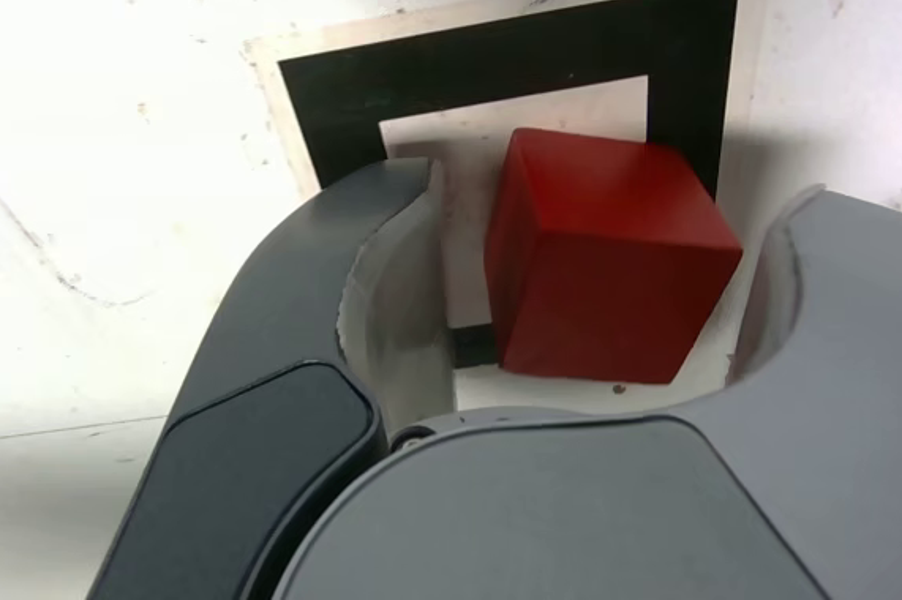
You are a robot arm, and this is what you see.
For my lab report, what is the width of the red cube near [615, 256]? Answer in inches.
2.2
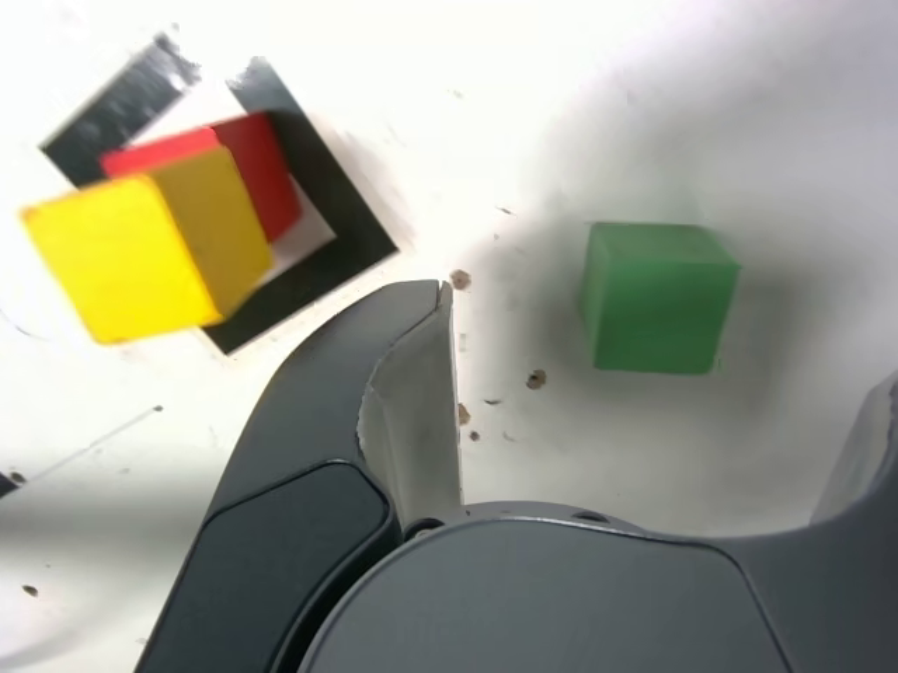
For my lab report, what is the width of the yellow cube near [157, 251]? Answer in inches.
2.1
